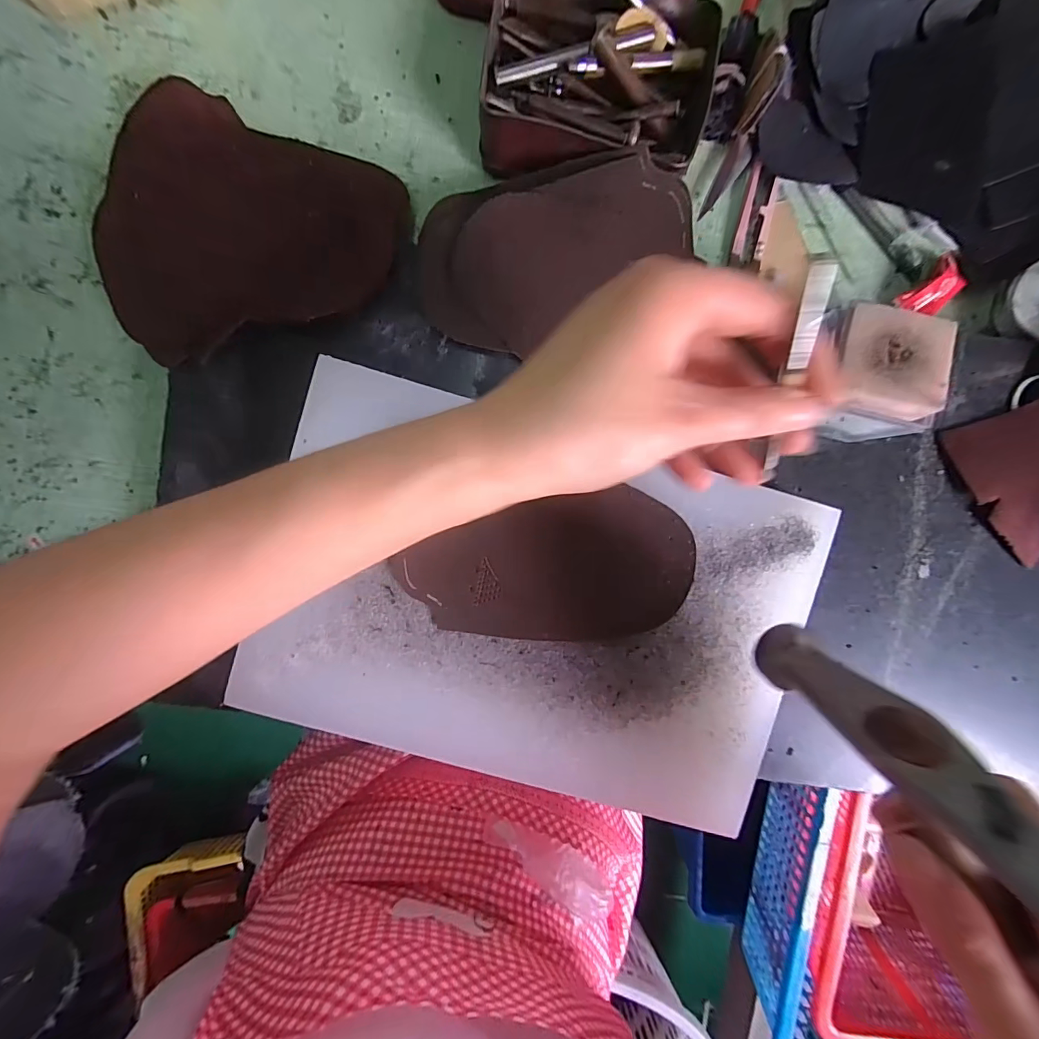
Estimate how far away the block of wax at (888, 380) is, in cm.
24.4
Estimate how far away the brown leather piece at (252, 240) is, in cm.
25.7
